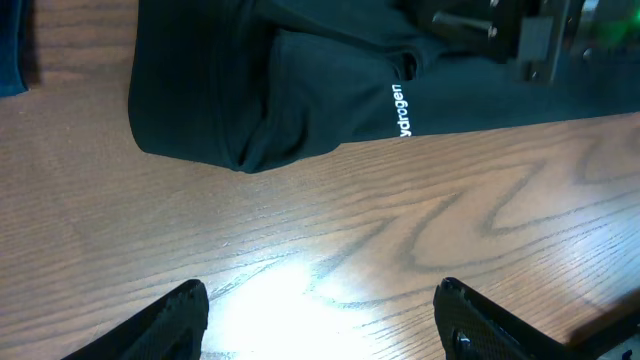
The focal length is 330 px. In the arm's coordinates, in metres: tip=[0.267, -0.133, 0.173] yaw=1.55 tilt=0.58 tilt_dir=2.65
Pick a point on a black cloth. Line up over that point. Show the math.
Black cloth: at (274, 79)
Where the gripper would land: (259, 231)
Gap right in the picture ≈ 0.007 m
Gap up in the picture ≈ 0.123 m
Picture right, in the arm's axes = (cos(yaw), sin(yaw)) = (cos(1.55), sin(1.55)) = (0.021, 1.000)
Picture up, in the arm's axes = (-sin(yaw), cos(yaw)) = (-1.000, 0.021)
Move = gap right × picture right + gap up × picture up = 0.007 × (0.021, 1.000) + 0.123 × (-1.000, 0.021) = (-0.123, 0.010) m
New position = tip + move = (0.267, -0.133) + (-0.123, 0.010) = (0.144, -0.123) m
Length of the move = √((-0.123)² + 0.010²) = 0.123 m
Lined up before moving (within 0.02 m)? 0.123 ≥ 0.02, so no
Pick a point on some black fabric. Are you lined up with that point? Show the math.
Black fabric: at (16, 30)
Where the gripper would land: (259, 231)
Gap right in the picture ≈ -0.163 m
Gap up in the picture ≈ 0.138 m
Picture right, in the arm's axes = (cos(yaw), sin(yaw)) = (cos(1.55), sin(1.55)) = (0.021, 1.000)
Picture up, in the arm's axes = (-sin(yaw), cos(yaw)) = (-1.000, 0.021)
Move = gap right × picture right + gap up × picture up = -0.163 × (0.021, 1.000) + 0.138 × (-1.000, 0.021) = (-0.141, -0.160) m
New position = tip + move = (0.267, -0.133) + (-0.141, -0.160) = (0.126, -0.293) m
Length of the move = √((-0.141)² + (-0.160)²) = 0.213 m
Lined up (within 0.02 m)? 0.213 ≥ 0.02, so no
